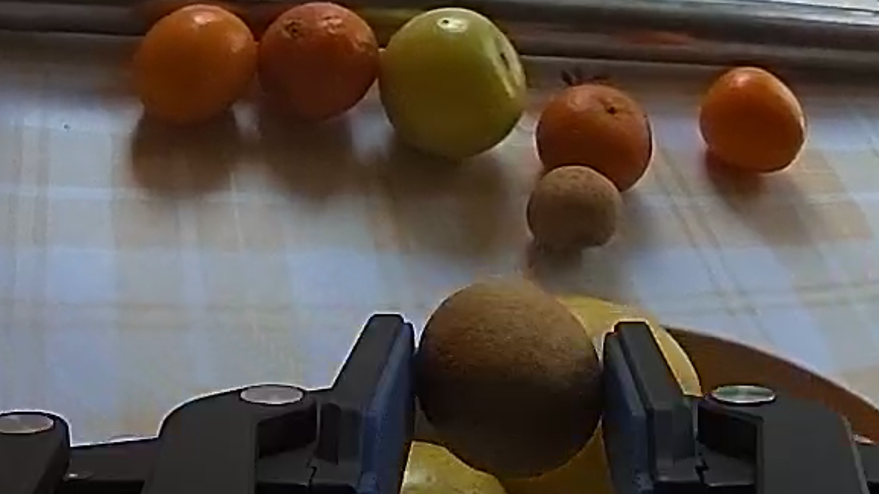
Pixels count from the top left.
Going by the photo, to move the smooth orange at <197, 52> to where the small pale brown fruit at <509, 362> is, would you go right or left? right
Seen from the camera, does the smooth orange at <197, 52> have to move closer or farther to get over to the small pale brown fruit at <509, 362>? closer
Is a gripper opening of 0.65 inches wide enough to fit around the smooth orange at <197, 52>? No.
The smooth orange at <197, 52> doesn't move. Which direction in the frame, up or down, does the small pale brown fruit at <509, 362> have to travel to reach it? up
